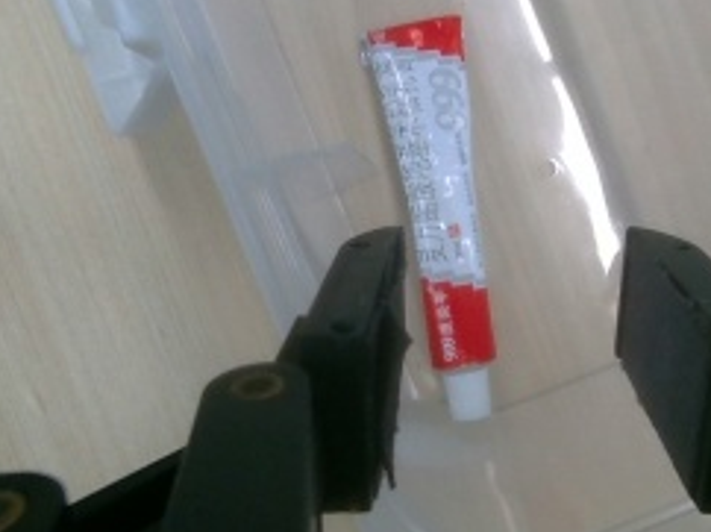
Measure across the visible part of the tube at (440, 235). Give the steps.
True span ≈ 12.8 cm
Endpoints: (411, 24), (467, 420)
Span in the image = √((467 − 411)² + (420 − 24)²) = 400 px
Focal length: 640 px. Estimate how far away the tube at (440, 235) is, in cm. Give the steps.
Distance = focal length × true span / span in the image = 640 × 12.8 / 400 = 20.5 cm
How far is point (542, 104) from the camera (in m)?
0.215
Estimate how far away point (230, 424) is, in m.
0.063
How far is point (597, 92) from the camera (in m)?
0.215
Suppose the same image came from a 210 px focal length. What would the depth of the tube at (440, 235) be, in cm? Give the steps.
Distance = focal length × true span / span in the image = 210 × 12.8 / 400 = 6.7 cm
